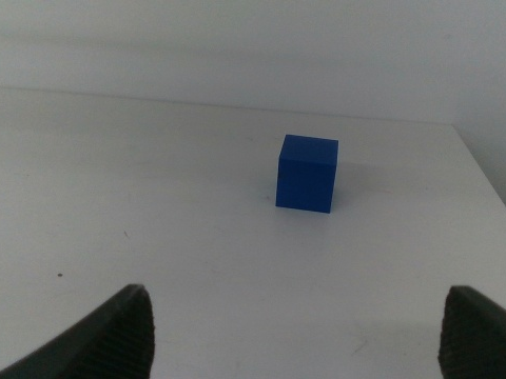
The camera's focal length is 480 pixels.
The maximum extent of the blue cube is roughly 0.072 m.
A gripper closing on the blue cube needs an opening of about 0.051 m.
